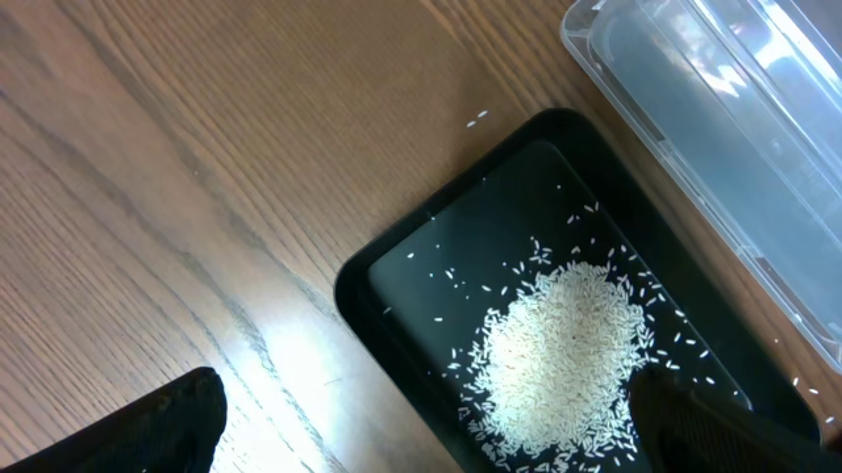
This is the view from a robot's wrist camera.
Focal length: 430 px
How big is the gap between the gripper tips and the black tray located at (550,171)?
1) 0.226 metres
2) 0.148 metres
1)
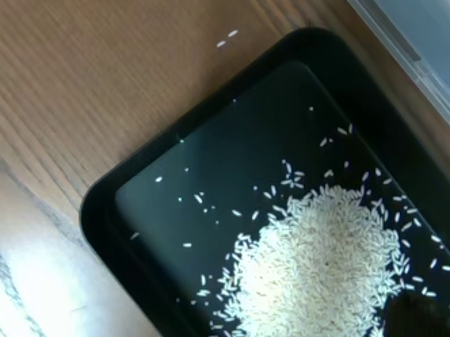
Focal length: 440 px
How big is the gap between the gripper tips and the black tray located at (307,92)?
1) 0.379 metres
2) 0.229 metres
2)
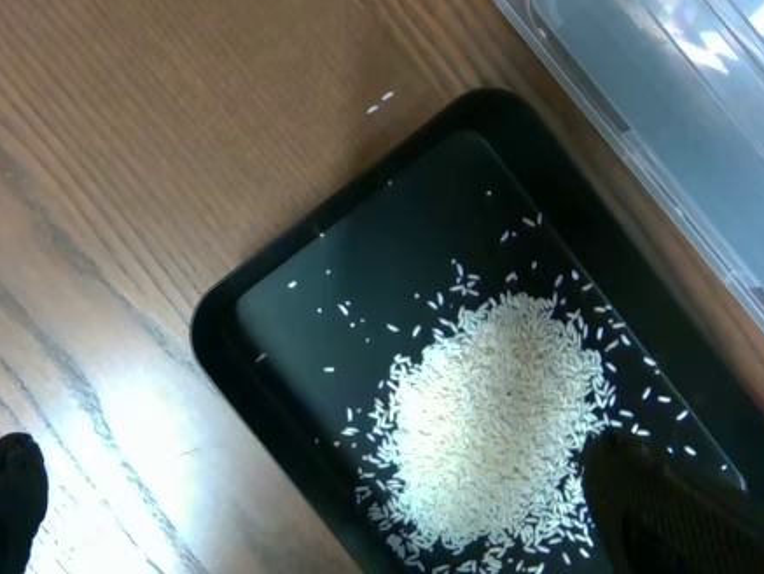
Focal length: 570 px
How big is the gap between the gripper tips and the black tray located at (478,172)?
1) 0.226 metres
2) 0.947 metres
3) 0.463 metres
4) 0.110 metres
1)
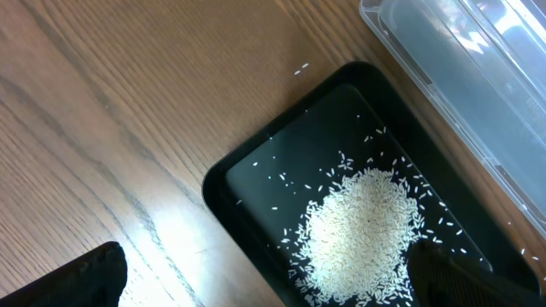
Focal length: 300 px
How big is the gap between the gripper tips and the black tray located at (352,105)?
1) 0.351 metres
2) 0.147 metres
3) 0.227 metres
3)
